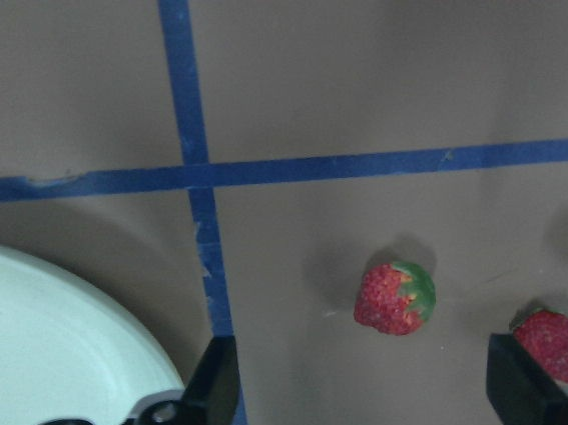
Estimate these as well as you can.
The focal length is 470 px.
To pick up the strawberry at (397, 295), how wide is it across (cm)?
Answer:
3.1
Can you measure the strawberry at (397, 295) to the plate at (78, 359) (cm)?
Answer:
14.2
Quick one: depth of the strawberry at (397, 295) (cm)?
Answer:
18.9
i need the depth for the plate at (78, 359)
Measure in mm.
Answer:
206
